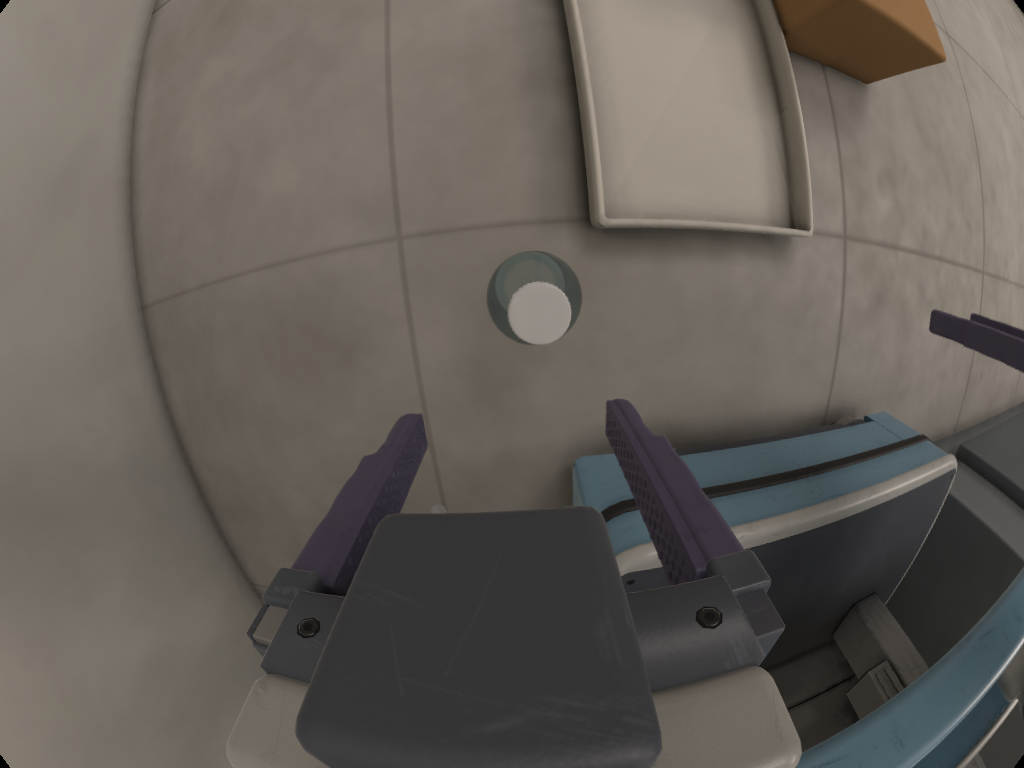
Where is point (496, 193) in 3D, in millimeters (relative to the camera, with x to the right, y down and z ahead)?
(-17, -205, 376)

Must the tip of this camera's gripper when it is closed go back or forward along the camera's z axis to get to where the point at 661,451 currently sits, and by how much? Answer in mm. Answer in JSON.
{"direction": "back", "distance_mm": 51}

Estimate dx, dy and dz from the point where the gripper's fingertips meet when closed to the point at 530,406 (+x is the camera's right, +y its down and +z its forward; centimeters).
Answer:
(2.1, 0.9, 29.1)

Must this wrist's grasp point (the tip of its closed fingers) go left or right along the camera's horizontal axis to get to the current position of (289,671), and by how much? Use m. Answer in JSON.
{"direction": "left", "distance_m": 0.037}

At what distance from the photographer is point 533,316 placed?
0.22 metres

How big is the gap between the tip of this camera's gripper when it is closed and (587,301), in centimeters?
28.3

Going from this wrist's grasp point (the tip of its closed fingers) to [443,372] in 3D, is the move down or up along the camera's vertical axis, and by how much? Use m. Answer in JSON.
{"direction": "up", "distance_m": 0.031}

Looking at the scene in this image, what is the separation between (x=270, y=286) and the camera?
410mm

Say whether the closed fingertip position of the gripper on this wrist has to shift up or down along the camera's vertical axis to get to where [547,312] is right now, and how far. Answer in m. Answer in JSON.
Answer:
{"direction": "up", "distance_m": 0.060}

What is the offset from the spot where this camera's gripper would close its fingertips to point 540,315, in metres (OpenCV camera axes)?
(0.016, -0.058, 0.054)

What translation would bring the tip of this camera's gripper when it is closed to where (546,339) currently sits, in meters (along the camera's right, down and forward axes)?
(0.019, -0.044, 0.059)

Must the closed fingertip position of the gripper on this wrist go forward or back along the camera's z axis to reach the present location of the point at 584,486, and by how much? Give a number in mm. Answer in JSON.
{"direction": "forward", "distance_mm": 212}

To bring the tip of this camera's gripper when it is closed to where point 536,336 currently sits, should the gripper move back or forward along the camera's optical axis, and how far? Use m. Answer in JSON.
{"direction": "forward", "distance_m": 0.058}

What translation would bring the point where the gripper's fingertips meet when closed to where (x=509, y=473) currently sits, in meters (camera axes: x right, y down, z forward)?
(-0.005, 0.100, 0.324)

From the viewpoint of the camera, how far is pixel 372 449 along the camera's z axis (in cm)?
48.4

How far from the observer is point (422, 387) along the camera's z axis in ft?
1.49

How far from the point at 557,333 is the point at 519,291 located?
0.111 feet

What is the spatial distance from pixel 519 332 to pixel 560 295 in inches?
1.29

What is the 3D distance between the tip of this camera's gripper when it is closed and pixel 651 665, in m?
0.13

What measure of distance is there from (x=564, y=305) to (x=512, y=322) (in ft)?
0.11
